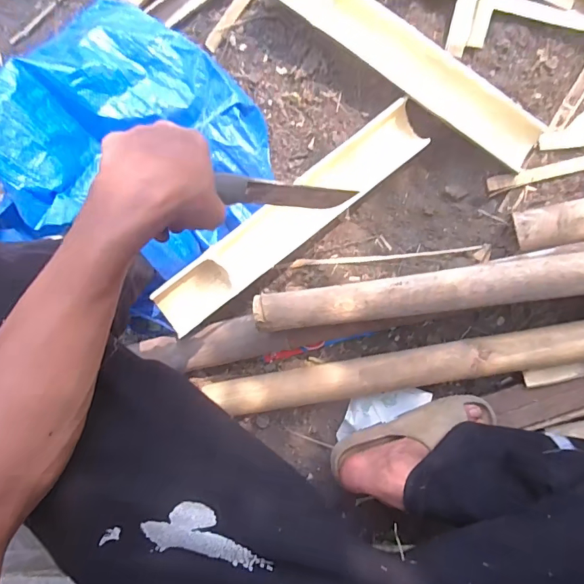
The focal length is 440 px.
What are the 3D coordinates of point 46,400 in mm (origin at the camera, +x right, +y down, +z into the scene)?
(-157, 72, 281)

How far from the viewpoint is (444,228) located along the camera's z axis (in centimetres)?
76.0

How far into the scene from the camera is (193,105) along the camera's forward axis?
0.75m

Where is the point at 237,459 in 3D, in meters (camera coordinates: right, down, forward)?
(-0.049, 0.155, 0.389)

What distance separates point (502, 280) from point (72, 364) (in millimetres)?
536

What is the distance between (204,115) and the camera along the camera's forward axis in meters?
0.75

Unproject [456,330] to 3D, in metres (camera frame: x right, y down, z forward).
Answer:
(0.283, 0.070, 0.742)

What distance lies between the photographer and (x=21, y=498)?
0.28 m

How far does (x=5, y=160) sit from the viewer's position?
64.3 centimetres

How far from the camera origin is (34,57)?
702mm

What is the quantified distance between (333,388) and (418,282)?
222 mm

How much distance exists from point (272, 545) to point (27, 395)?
0.23m

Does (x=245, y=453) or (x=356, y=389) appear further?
(x=356, y=389)

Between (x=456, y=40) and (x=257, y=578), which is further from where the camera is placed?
(x=456, y=40)

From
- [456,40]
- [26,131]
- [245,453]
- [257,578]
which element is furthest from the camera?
[456,40]

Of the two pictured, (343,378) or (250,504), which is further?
(343,378)

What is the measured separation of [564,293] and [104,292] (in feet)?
1.94

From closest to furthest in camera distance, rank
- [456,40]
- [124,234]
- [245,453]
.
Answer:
[124,234], [245,453], [456,40]

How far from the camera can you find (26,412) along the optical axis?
27.7 centimetres

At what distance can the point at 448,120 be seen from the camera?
74.8 centimetres

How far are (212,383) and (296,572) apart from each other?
1.467ft

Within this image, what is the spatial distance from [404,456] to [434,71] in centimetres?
60.2

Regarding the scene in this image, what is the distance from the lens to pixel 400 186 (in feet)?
2.54
